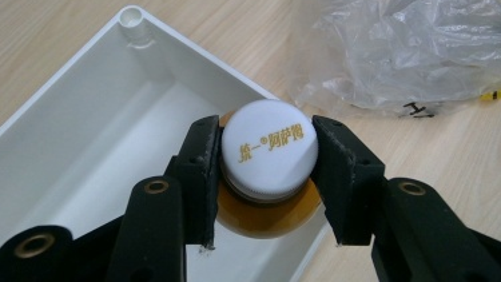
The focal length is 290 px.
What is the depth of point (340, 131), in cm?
9.1
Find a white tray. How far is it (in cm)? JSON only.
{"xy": [91, 138], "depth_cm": 25.3}
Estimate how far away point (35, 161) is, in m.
0.214
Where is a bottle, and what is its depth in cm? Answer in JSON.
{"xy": [269, 201], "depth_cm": 9.1}
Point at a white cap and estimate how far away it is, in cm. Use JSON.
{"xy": [278, 123], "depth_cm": 9.0}
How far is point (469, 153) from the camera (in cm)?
25.4
